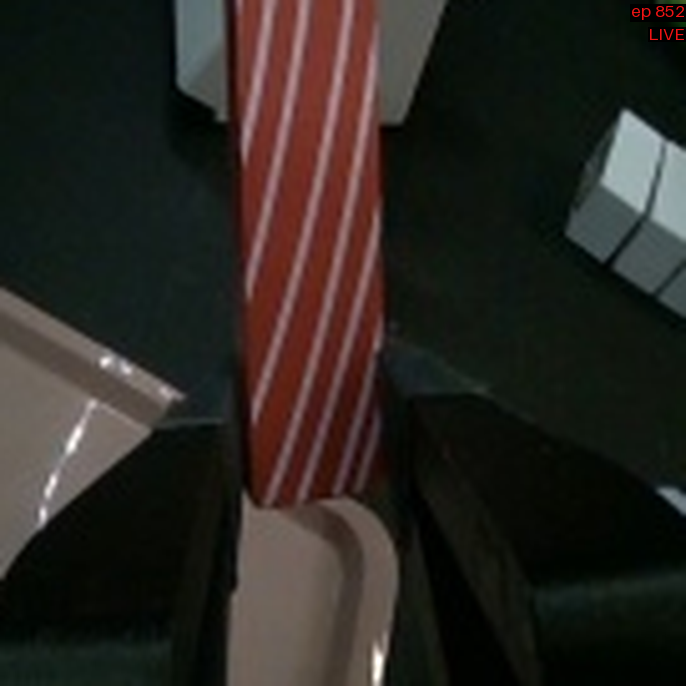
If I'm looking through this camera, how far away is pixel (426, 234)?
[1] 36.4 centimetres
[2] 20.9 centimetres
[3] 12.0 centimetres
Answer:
[1]
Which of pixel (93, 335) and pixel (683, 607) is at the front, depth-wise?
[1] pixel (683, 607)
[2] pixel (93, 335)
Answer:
[1]
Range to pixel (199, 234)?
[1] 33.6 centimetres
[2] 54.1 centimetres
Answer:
[1]
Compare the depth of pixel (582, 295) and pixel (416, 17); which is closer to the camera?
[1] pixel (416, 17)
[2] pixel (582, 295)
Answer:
[1]
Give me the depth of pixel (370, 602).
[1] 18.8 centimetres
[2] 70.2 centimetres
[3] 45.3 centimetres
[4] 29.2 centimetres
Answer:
[4]
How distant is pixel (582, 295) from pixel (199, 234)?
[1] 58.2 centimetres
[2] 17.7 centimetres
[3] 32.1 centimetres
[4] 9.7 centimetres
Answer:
[2]
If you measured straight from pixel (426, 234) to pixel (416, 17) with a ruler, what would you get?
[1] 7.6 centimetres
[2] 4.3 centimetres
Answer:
[1]
